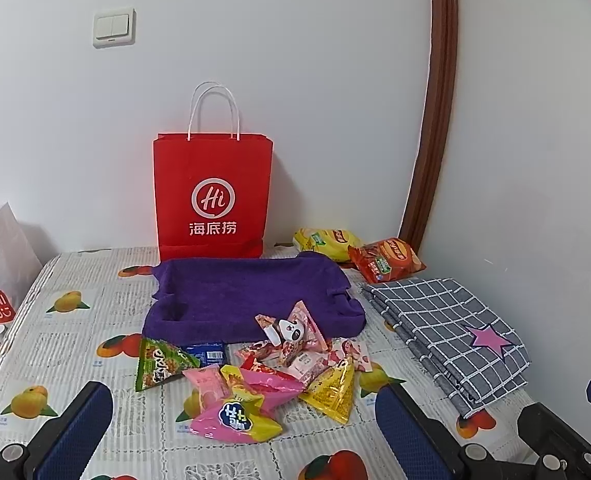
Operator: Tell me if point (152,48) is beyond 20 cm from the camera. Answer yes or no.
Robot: Yes.
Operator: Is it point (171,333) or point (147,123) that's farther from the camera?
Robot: Point (147,123).
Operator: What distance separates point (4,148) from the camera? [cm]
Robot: 46.6 cm.
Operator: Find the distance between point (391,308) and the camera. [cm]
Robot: 55.3 cm.
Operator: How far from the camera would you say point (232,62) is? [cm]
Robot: 59.1 cm.
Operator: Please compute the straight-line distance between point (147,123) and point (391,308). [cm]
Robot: 60.8 cm.
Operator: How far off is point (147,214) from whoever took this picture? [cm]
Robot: 67.5 cm.
